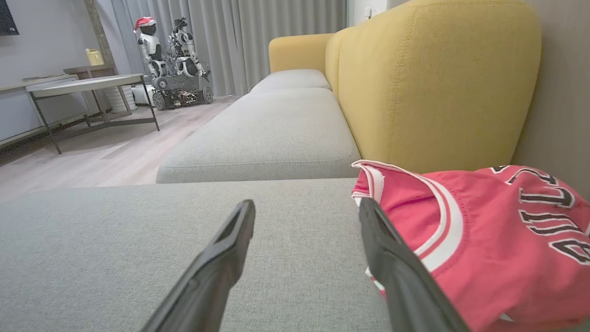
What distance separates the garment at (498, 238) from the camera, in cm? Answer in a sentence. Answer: It's about 18.4 centimetres away.
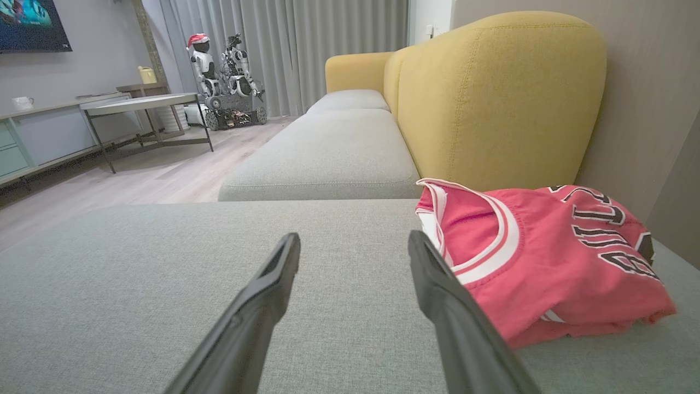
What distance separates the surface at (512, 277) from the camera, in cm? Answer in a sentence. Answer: It's about 20.2 centimetres away.
